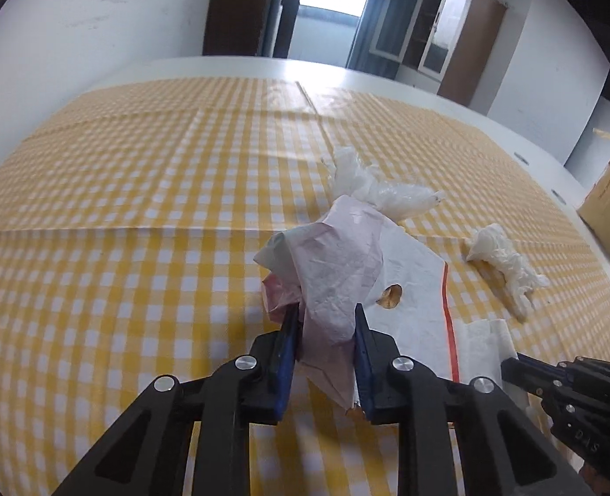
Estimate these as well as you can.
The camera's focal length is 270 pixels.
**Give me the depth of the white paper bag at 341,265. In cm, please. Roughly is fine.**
~11cm

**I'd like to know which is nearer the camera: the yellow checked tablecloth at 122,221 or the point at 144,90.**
the yellow checked tablecloth at 122,221

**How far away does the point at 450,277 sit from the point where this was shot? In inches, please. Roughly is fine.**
~8in

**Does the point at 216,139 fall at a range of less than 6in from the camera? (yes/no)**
no

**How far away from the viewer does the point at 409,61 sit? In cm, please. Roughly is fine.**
~220cm

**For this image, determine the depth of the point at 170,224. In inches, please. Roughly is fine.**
~8in

